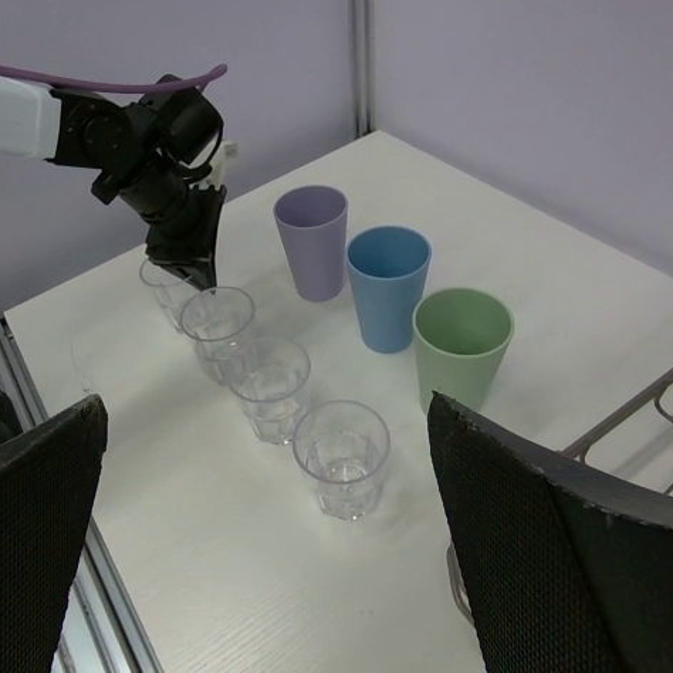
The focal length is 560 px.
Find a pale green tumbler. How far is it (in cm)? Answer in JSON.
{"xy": [462, 325], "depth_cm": 54.2}
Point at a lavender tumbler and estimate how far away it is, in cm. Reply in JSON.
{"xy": [310, 215], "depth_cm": 69.4}
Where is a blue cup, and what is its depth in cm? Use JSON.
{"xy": [389, 257], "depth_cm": 61.7}
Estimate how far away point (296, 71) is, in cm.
90.0
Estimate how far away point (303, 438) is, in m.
0.499
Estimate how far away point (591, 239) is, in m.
0.721
